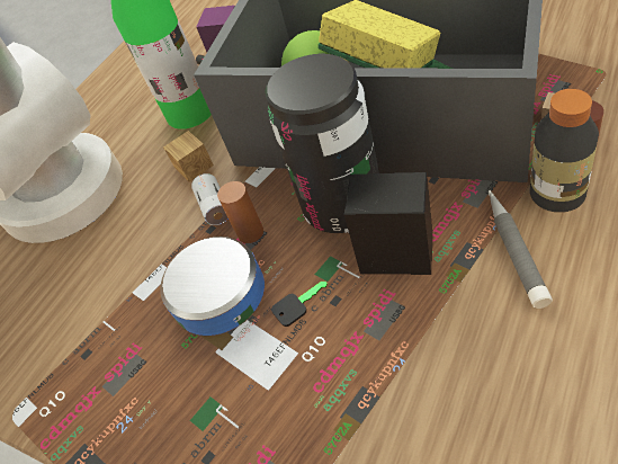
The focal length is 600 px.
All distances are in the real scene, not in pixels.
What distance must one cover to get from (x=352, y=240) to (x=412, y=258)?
0.052 metres

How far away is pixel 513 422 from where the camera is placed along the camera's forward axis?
418 mm

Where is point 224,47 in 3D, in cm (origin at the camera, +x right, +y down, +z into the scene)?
(-8.1, -17.8, 58.1)

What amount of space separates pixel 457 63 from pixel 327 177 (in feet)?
0.900

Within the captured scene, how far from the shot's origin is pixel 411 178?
46.7 cm

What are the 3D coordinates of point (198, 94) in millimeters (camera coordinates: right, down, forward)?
(-124, -156, 681)

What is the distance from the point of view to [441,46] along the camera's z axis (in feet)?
2.212

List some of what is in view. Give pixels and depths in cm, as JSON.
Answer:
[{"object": "key", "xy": [294, 305], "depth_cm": 51.5}, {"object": "cube", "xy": [188, 155], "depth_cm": 62.6}, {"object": "marker", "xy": [520, 256], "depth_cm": 48.1}, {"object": "bottle", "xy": [564, 152], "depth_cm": 46.2}]

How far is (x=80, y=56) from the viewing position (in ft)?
7.972

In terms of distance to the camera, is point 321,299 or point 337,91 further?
point 321,299

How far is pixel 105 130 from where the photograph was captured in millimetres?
735

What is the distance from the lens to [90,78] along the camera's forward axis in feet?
2.675

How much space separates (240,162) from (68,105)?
173 millimetres

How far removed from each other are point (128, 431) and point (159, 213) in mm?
228

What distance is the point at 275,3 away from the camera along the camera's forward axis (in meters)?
0.680

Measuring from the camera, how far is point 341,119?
1.493ft
